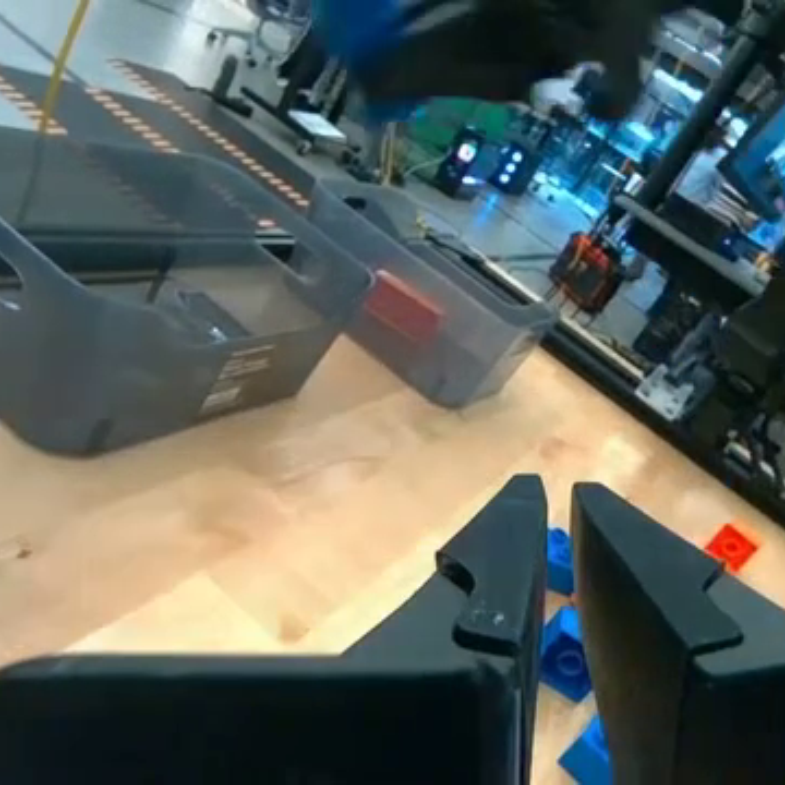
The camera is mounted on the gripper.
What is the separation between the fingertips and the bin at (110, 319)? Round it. 22 cm
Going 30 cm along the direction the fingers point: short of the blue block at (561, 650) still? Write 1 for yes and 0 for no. 0
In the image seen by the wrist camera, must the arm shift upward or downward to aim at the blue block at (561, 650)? Down
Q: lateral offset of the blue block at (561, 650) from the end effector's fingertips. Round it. 2 cm right
